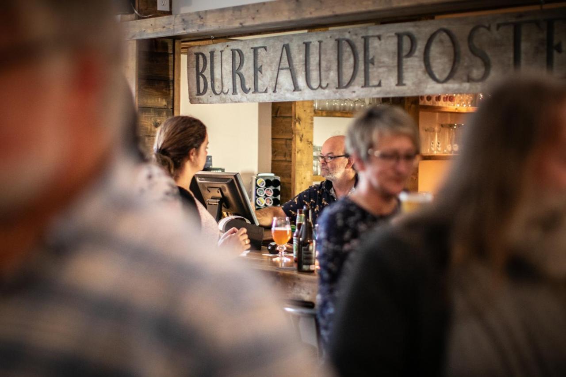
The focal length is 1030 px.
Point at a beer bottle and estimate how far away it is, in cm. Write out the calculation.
Position in the image: (306, 246)
Opposite edges: (305, 272), (307, 210)
Size in pixels = √((307 - 305)² + (272 - 210)²) = 62 px
Actual size ≈ 21.9 cm
Depth = focal length × actual size / size in pixels = 1030 × 21.9 / 62 = 363.8 cm
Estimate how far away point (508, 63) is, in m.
3.375
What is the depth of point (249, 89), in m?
3.912
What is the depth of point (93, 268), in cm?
162.9
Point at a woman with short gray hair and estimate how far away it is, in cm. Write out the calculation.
Position in the image: (369, 197)
Opposite edges: (323, 343), (398, 108)
Size in pixels = √((398 - 323)² + (343 - 108)²) = 247 px
Actual size ≈ 65.1 cm
Depth = focal length × actual size / size in pixels = 1030 × 65.1 / 247 = 271.5 cm
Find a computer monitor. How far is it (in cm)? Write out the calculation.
Position in the image: (225, 195)
Opposite edges: (197, 173), (258, 223)
Size in pixels = √((258 - 197)² + (223 - 173)²) = 79 px
Actual size ≈ 33.2 cm
Depth = focal length × actual size / size in pixels = 1030 × 33.2 / 79 = 432.9 cm
